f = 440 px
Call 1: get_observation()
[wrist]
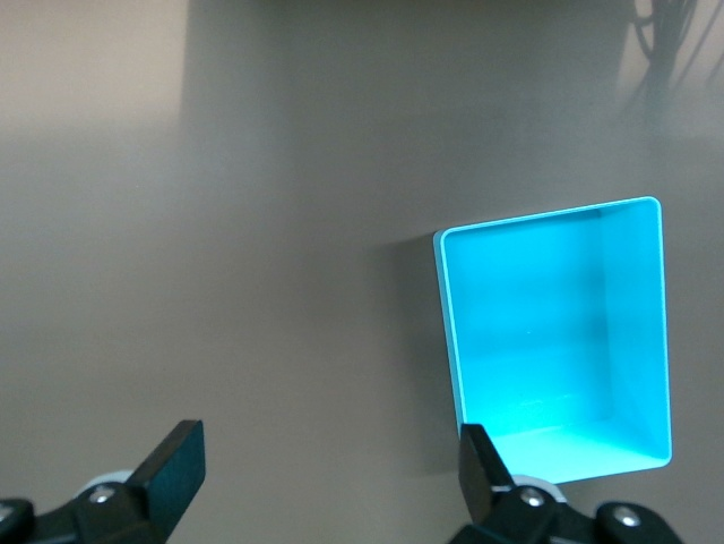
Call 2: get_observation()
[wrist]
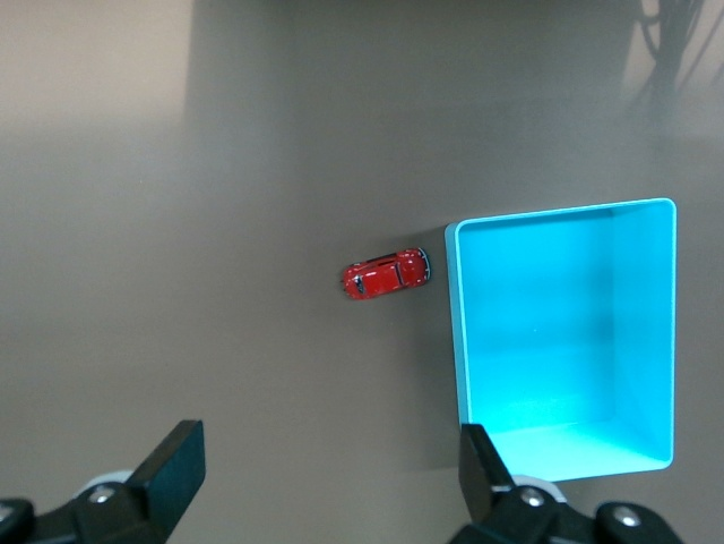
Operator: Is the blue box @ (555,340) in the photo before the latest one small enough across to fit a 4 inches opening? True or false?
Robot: False.
